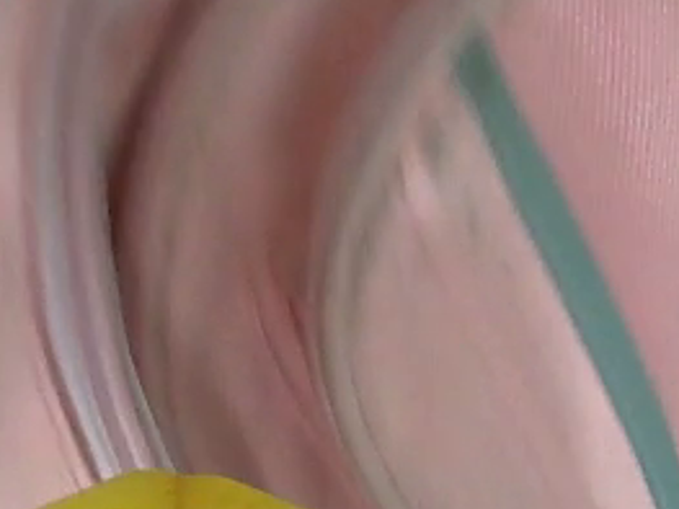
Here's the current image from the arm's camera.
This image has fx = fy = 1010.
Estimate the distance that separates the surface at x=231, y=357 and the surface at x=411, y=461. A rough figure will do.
Roughly 37 millimetres.
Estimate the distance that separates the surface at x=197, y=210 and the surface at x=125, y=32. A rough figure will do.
Roughly 34 millimetres.
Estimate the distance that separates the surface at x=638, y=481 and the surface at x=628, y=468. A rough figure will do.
Roughly 5 millimetres.
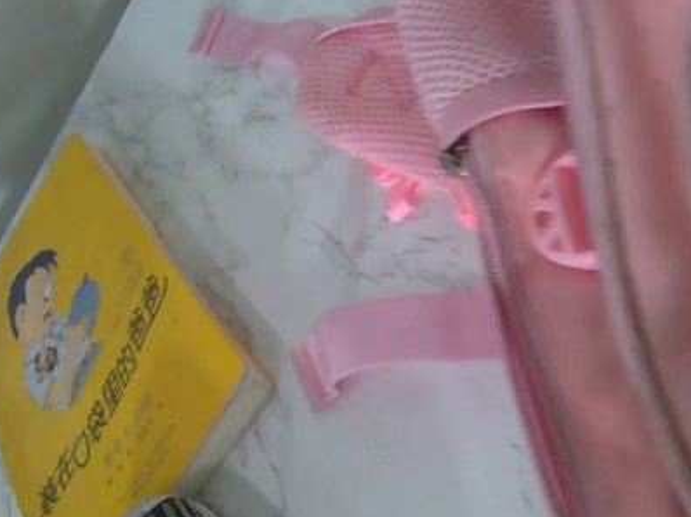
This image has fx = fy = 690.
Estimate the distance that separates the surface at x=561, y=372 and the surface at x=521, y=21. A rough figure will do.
Roughly 96 millimetres.
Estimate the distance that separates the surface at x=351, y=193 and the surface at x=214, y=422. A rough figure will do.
Roughly 105 millimetres.
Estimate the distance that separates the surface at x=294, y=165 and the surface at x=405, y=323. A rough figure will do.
Roughly 111 millimetres.
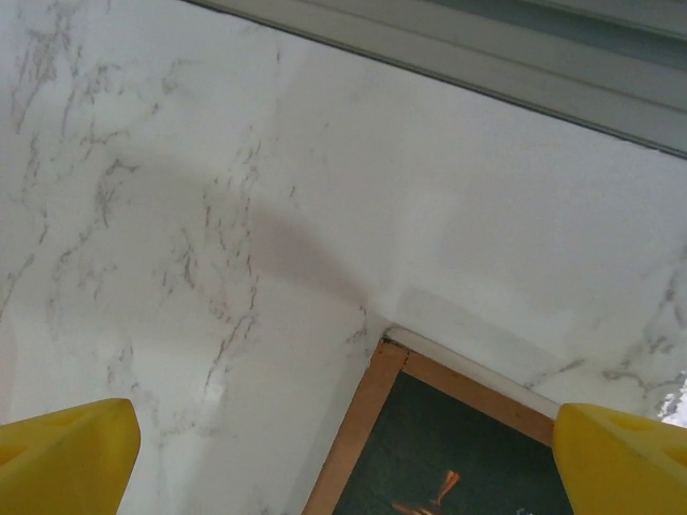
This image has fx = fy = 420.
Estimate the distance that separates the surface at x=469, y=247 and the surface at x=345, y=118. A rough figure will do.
Roughly 49 millimetres.
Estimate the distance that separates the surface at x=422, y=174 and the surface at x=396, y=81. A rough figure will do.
Roughly 26 millimetres.
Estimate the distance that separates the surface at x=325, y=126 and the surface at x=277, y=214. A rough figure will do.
Roughly 29 millimetres.
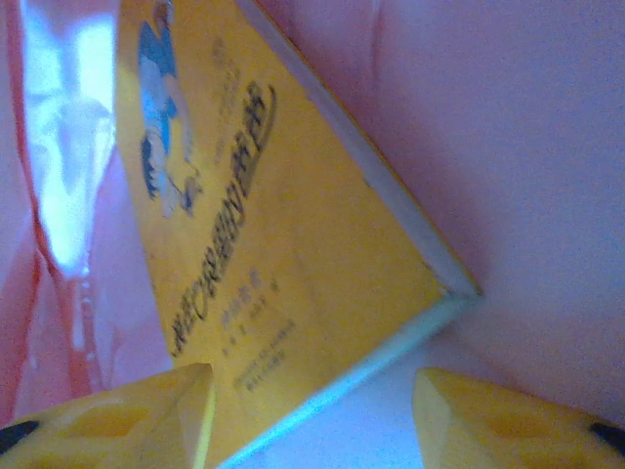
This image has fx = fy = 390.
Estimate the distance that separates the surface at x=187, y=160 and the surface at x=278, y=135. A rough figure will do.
Roughly 56 millimetres.
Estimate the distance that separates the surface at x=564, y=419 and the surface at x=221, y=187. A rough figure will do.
Roughly 108 millimetres.
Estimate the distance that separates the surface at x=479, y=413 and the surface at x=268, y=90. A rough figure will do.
Roughly 92 millimetres.
